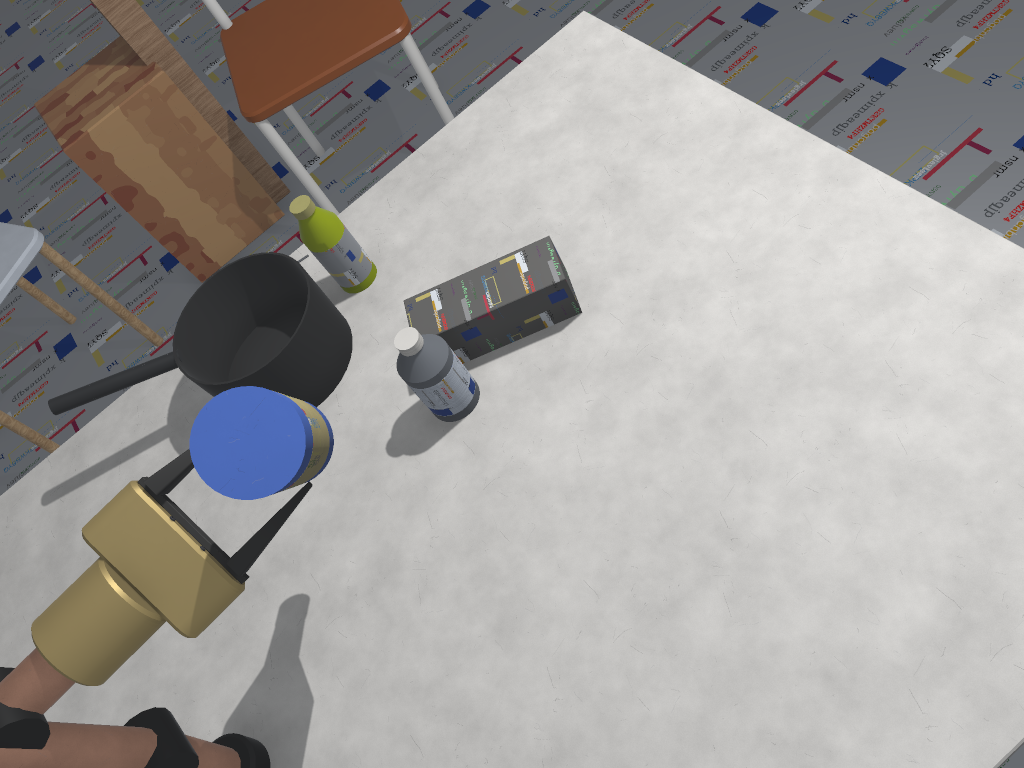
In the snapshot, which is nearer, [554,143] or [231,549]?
[231,549]

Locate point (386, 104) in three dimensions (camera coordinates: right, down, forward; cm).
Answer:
(-36.8, -81.9, 266.2)

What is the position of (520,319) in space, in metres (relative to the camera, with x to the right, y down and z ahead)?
(0.010, -0.077, 1.089)

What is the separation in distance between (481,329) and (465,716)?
436 mm

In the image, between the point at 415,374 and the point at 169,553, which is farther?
the point at 415,374

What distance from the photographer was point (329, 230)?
116.9 cm

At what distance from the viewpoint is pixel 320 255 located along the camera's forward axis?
1193 millimetres

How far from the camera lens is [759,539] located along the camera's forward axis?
89.3 centimetres

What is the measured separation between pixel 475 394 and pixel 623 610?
320mm

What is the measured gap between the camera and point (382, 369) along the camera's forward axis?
3.851 ft

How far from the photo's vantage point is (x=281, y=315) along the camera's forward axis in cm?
128.5

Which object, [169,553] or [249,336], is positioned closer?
[169,553]

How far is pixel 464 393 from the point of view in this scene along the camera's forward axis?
106.5cm

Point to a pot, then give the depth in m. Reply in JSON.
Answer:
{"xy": [247, 337], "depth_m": 1.286}

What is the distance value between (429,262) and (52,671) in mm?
704

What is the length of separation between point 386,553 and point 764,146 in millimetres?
680

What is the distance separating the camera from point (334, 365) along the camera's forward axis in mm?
1171

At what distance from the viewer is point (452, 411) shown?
42.25 inches
